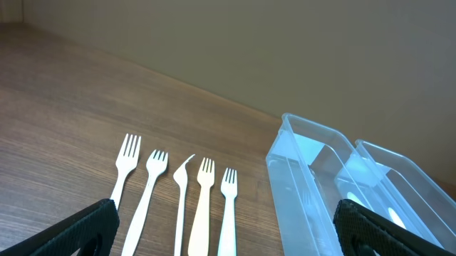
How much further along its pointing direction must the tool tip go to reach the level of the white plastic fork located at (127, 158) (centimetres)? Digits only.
20.0
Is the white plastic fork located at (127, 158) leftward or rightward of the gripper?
left
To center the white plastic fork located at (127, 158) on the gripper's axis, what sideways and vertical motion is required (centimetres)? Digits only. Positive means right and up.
[-14.2, -10.8]
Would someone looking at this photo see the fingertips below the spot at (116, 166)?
yes
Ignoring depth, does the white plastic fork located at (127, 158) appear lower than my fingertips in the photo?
no
